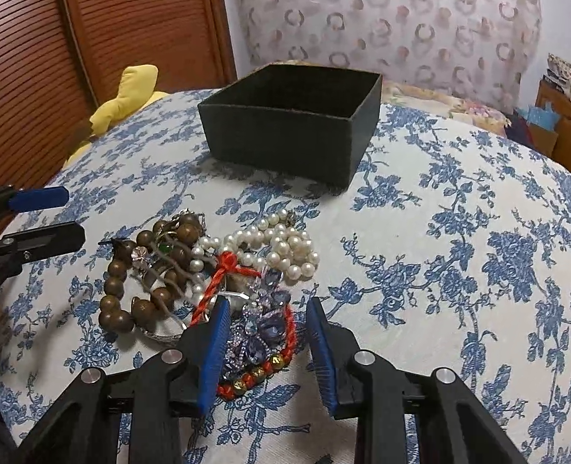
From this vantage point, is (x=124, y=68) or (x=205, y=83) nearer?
(x=124, y=68)

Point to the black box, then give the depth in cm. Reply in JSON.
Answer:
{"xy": [291, 134], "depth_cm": 18.4}

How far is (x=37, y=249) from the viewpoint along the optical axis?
0.334ft

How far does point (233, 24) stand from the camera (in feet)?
5.777

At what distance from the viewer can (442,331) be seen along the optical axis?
121mm

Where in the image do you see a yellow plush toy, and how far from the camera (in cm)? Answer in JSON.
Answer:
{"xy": [127, 93], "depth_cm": 53.7}

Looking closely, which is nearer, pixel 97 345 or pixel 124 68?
pixel 97 345

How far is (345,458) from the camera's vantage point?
0.283 ft

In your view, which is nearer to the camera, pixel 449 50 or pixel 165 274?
pixel 165 274

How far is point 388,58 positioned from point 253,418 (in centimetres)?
217.6

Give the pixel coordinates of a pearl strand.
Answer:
(282, 249)

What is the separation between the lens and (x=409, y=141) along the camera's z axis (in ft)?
0.800

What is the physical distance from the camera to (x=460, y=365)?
10.7cm

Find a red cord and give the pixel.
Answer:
[225, 271]

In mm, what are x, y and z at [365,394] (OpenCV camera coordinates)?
(23, 45, 64)

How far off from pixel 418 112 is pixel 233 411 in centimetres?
34.6

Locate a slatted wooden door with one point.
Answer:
[69, 26]

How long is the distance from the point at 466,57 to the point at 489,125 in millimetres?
979

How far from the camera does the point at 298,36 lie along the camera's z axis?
1739 millimetres

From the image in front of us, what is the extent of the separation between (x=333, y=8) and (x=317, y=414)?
87.06 inches

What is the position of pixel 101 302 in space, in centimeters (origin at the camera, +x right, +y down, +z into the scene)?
(-10.8, 4.1, 13.1)

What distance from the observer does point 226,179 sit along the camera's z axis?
0.722 feet
